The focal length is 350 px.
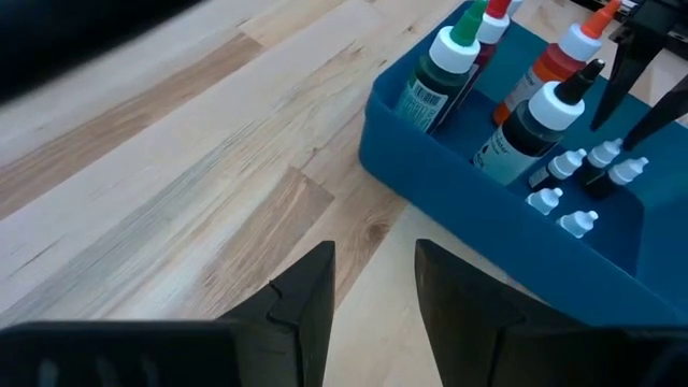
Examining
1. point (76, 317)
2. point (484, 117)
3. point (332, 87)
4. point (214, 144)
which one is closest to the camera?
point (76, 317)

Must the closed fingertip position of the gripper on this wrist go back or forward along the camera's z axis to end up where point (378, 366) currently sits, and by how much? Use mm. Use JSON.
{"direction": "forward", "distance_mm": 90}

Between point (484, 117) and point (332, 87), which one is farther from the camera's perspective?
point (484, 117)

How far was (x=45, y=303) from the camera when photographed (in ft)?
0.57

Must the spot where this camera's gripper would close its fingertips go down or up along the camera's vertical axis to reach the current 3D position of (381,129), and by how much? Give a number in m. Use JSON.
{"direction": "up", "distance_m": 0.064}

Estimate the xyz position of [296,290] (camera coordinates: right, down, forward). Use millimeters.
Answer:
(-10, 19, 71)

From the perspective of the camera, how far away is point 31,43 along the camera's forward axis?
0.825 feet

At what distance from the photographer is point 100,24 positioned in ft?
0.91

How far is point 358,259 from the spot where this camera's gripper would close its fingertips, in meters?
0.12

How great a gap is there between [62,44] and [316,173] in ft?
0.70

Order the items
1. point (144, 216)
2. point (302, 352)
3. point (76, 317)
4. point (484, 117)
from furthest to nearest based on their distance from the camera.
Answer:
point (484, 117) > point (144, 216) > point (76, 317) > point (302, 352)

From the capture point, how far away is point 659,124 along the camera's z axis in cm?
26.2

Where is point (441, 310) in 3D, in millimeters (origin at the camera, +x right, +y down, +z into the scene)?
(23, 27, 83)

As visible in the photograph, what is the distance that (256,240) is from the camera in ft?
0.72

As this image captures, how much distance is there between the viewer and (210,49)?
0.962ft

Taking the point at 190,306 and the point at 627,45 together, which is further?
the point at 627,45

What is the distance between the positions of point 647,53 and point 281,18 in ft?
1.00

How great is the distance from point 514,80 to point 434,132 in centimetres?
10.8

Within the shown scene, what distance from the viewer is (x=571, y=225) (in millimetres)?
244

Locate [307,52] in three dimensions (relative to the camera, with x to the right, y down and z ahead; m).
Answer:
(-0.036, -0.135, 0.323)

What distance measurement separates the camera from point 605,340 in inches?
1.45

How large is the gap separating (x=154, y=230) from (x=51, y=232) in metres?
0.05

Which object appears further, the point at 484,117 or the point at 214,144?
the point at 484,117

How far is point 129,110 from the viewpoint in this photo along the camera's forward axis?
24.4 centimetres

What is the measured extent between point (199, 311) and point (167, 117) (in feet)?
0.46

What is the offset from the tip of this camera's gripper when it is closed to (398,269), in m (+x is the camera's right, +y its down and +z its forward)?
(0.025, 0.030, 0.125)

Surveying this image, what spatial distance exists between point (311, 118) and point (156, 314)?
0.576ft
